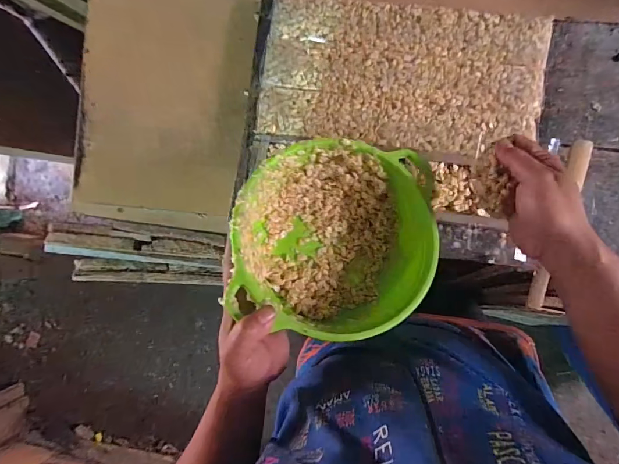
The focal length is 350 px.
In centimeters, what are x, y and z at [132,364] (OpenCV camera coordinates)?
(-74.0, 56.2, 157.4)

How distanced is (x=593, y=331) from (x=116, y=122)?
2.182ft

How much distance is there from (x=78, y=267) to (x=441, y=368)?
61.2cm

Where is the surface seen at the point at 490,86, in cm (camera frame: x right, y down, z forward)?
(23.8, -19.1, 44.3)

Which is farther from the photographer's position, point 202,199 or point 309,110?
point 202,199

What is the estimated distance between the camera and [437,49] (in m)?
0.455

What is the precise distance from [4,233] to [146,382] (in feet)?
3.004

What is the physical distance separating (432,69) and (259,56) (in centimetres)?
23.9

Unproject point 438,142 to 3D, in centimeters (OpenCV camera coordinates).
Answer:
(17.2, -11.9, 45.2)

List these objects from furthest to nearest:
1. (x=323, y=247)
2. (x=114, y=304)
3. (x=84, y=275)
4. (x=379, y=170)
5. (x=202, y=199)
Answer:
(x=114, y=304)
(x=84, y=275)
(x=202, y=199)
(x=323, y=247)
(x=379, y=170)

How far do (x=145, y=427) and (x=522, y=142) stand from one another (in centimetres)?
184.0

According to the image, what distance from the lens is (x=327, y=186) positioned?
0.432 metres

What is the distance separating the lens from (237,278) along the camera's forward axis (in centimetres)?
33.4

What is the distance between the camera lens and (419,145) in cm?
45.8

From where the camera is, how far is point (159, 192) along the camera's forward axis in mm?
572

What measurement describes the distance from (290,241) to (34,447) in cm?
186.5

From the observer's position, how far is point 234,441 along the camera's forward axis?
0.351 metres

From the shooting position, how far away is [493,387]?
1.016 ft

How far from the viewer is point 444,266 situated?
0.992 meters

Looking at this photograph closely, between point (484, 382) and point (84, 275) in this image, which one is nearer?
point (484, 382)

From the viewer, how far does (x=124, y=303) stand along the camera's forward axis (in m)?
1.511

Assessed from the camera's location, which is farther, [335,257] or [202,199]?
[202,199]

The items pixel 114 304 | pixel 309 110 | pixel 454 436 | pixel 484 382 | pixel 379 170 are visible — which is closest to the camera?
pixel 454 436
